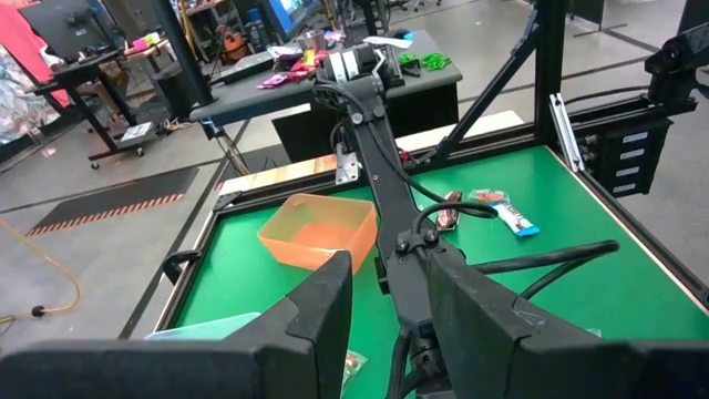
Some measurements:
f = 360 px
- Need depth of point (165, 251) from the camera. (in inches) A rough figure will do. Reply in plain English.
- From where the picture was taken, point (165, 251) is about 90 in away.
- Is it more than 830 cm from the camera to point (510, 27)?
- No.
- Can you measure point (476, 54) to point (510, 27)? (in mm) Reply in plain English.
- Going straight from point (476, 54) to point (510, 27) covers 775 mm.
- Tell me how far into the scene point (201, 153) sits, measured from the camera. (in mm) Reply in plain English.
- The range from the camera to point (201, 153) is 3416 mm.
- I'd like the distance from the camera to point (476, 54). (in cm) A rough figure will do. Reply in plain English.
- In this image, the depth of point (476, 54) is roughly 340 cm.
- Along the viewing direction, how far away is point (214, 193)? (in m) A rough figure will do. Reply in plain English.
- Point (214, 193) is at a depth of 2.73 m.
